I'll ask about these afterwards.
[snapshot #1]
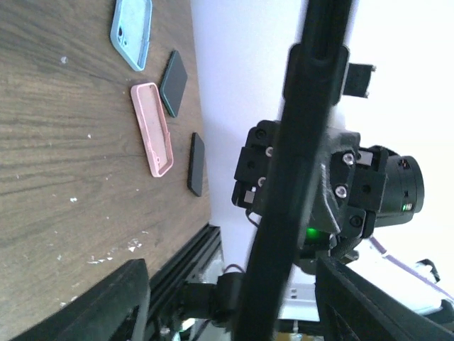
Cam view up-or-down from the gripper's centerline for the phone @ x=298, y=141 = up
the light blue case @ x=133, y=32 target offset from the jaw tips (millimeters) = 152 to the left, then 90 up, then 413 forward
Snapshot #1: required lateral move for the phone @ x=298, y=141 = right
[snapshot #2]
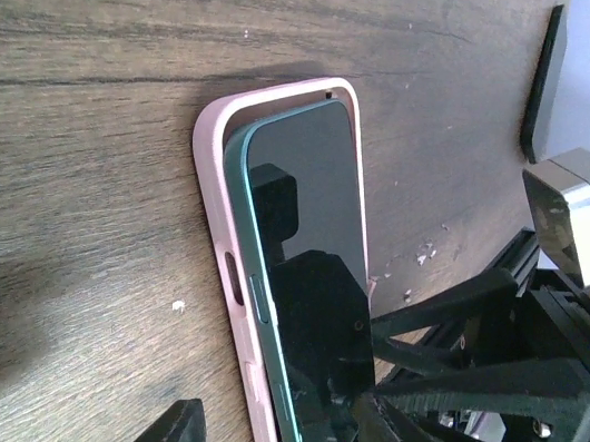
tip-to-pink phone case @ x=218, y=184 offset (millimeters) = 18 to the left, then 41 up, then 49 forward
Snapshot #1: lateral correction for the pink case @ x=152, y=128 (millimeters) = 134 to the left
